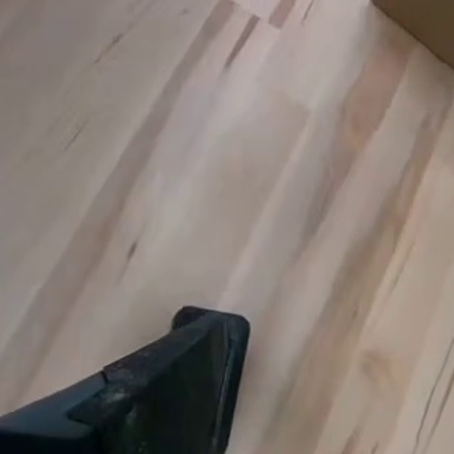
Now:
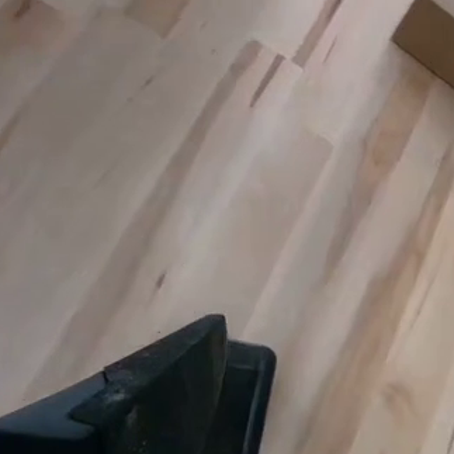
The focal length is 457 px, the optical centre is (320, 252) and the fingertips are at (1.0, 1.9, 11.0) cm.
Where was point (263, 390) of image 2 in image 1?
[237, 360]
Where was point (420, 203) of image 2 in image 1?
[400, 170]
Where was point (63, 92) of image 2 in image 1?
[25, 49]
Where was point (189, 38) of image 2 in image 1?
out of view
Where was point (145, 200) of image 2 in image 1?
[116, 164]
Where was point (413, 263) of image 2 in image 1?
[392, 232]
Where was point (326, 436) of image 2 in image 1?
[303, 406]
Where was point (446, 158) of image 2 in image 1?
[425, 125]
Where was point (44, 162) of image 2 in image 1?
[6, 124]
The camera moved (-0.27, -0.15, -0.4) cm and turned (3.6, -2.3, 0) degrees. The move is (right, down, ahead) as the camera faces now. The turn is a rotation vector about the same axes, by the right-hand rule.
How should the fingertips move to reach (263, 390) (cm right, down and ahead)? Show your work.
Same point in image 1: (237, 360)
Lens distortion: small
With the camera's turn undone = (237, 360) rotated by (-3.6, 2.3, 0) degrees = (255, 390)
Shift in x = 255 − 263 = -8 px, too small to triangulate
Estimated depth ≈ 19.0 cm
Right of the camera = (x − centre x) × depth ÷ focal length = (263 − 320) × 19.0 ÷ 457 = -2.4 cm
Down from the camera = (y − centre y) × depth ÷ focal length = (390 − 252) × 19.0 ÷ 457 = 5.7 cm
Offset = (right, down, depth) − fingertips = (-2.4, 5.7, 19.0) − (1.0, 1.9, 11.0) = (-3.4, 3.8, 8.0) cm
Between the fingers? no
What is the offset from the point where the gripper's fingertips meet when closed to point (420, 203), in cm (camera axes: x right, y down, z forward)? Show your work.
Same point in image 1: (400, 170)
Lens distortion: small
With the camera's turn undone = (400, 170) rotated by (-3.6, 2.3, 0) degrees = (418, 199)
Shift in y = 199 − 203 = -4 px, too small to triangulate
Estimated depth ≈ 32.3 cm
Right of the camera = (x − centre x) × depth ÷ focal length = (420 − 320) × 32.3 ÷ 457 = 7.1 cm
Down from the camera = (y − centre y) × depth ÷ focal length = (203 − 252) × 32.3 ÷ 457 = -3.5 cm
Offset = (right, down, depth) − fingertips = (7.1, -3.5, 32.3) − (1.0, 1.9, 11.0) = (6.1, -5.4, 21.3) cm
Between the fingers? no
